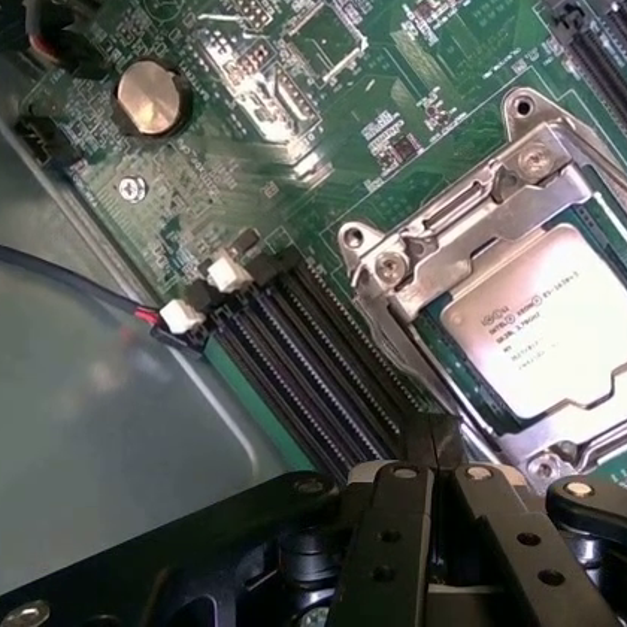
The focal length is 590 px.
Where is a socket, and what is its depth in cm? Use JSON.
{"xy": [388, 266], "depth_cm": 15.7}
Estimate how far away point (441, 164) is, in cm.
15.3
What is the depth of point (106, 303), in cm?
16.6
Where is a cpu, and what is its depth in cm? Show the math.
Position in the image: (550, 336)
Opposite edges: (487, 379), (618, 278)
Size in pixels = √((618 − 487)² + (379 − 278)²) = 165 px
Real size ≈ 4.1 cm
Distance = focal length × real size ÷ size in pixels = 590 × 4.1 ÷ 165 = 14.7 cm
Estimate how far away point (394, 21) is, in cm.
14.8
